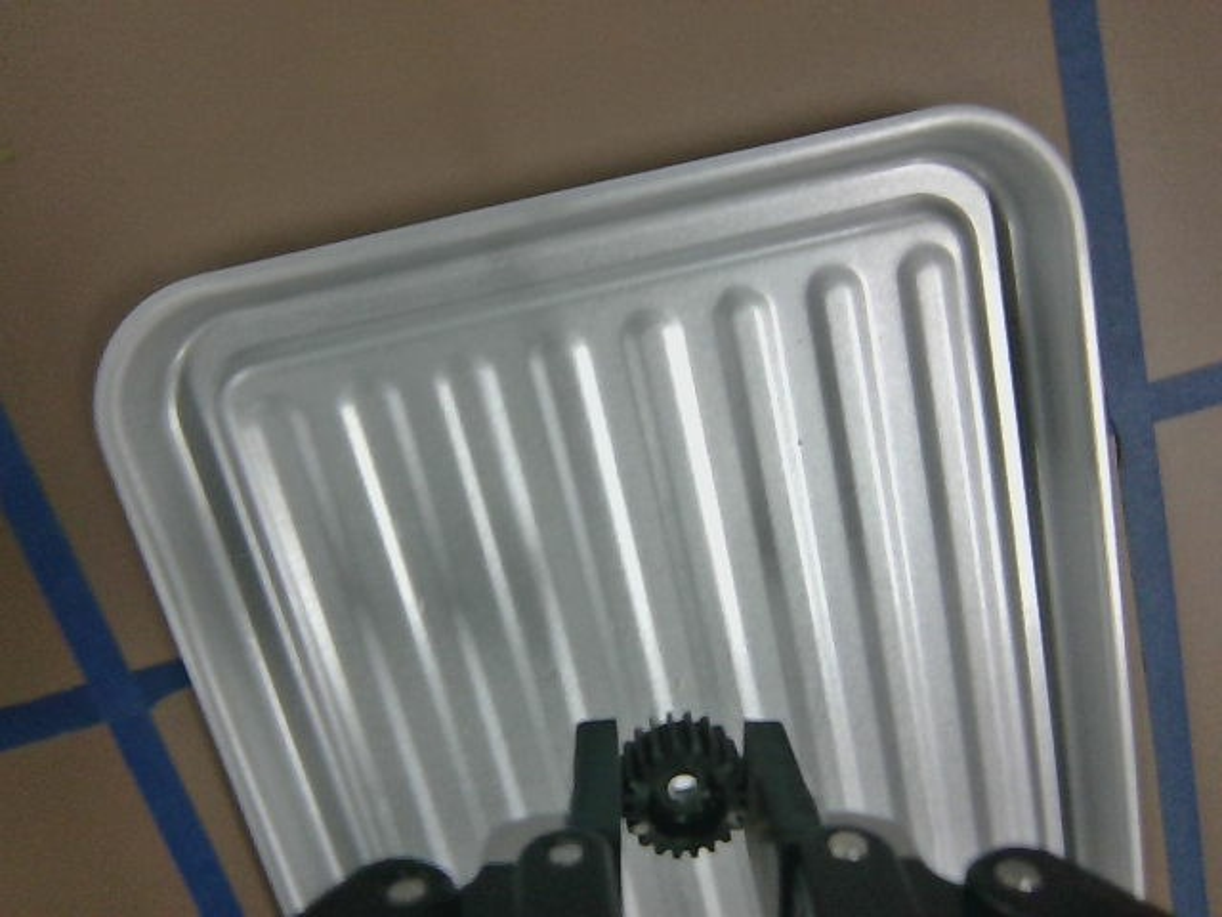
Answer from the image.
**What gripper opening do I need for the gear at (684,778) (inches)?**
0.7

**Order the gear at (684,778) and the ribbed metal tray at (728,438) by distance to the camera: which is closest?**
gear

